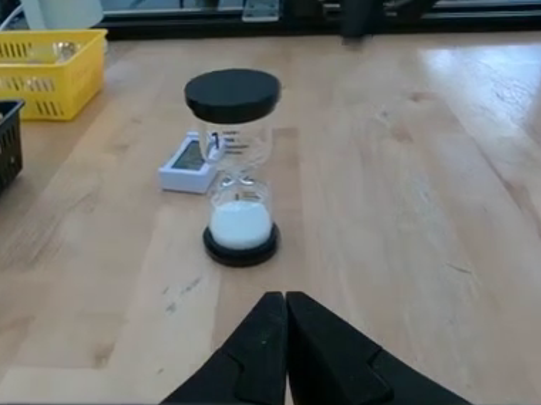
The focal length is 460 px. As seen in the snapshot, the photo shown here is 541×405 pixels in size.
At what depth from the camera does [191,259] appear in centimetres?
26.7

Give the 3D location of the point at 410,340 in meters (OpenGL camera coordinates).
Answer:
(0.066, -0.066, -0.221)

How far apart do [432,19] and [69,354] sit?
0.61m

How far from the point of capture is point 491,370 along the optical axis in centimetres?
20.8

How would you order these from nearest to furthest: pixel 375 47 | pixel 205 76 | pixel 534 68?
pixel 205 76, pixel 534 68, pixel 375 47

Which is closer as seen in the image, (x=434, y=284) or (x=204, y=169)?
(x=434, y=284)

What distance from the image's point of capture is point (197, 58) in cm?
57.0

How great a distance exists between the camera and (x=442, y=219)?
0.30 metres

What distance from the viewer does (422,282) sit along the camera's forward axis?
0.835 feet

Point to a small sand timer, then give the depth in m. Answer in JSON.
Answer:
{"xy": [235, 165], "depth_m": 0.236}

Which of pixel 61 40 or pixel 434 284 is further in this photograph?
pixel 61 40

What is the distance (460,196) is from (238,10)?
1.549ft

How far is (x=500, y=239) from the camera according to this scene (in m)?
0.28

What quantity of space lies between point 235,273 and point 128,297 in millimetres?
60

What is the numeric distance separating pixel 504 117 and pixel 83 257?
0.37 meters

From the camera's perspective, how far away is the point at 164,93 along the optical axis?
0.48m

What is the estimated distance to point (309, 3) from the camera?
2.110 ft

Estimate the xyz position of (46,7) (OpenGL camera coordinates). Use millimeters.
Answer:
(-256, 223, -520)
